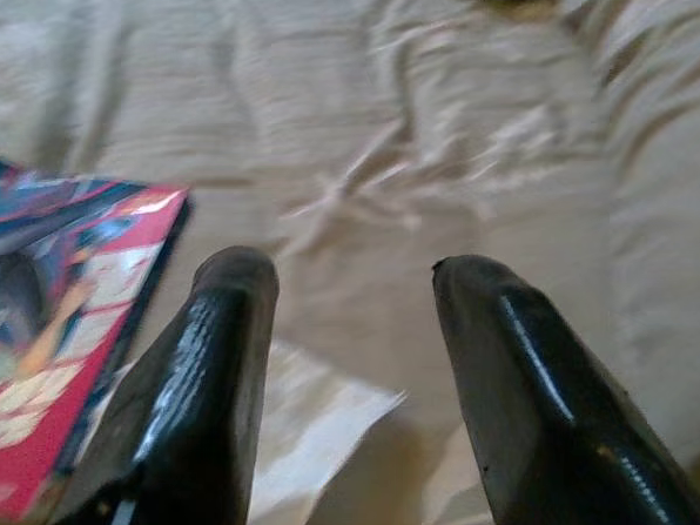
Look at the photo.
> Which object, the spot at (369, 475) or the spot at (511, 208), has more distance to the camera?
The spot at (511, 208)
> Tell me if the spot at (408, 456) is farther away than the spot at (258, 21). Answer yes or no.
No
> Tell me the distance from the camera to the spot at (12, 186). Report lengths in millimeters.
About 323 mm
> Checking: how far is the spot at (199, 78) from my camera right now in millimeters?
About 432 mm
> Please tell me the depth of the spot at (686, 358) as seen from the camera. Report lengths in millimeters.
About 220 mm
> What's the as-the-crow-flies distance from the spot at (408, 456) to the spot at (258, 21) in millimeters?
About 449 mm
